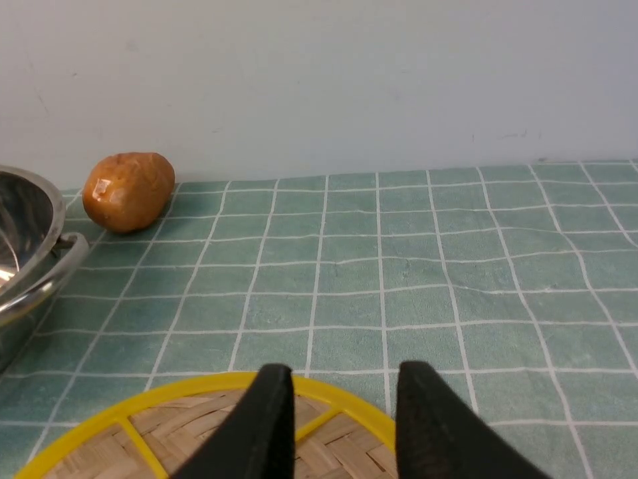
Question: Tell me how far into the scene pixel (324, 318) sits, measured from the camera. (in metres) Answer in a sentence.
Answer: Seen from the camera, pixel (324, 318) lies at a depth of 0.40 metres.

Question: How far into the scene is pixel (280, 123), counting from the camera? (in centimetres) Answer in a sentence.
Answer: Pixel (280, 123) appears at a camera distance of 56 centimetres.

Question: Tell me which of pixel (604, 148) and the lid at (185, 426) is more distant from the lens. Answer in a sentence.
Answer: Comparing pixel (604, 148) with the lid at (185, 426), the object at greater depth is pixel (604, 148).

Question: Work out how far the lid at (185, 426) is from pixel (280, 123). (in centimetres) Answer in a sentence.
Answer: The distance from the lid at (185, 426) to pixel (280, 123) is 32 centimetres.

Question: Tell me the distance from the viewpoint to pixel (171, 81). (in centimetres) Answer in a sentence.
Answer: The depth of pixel (171, 81) is 55 centimetres.

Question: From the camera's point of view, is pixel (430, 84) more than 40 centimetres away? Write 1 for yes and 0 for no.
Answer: 1

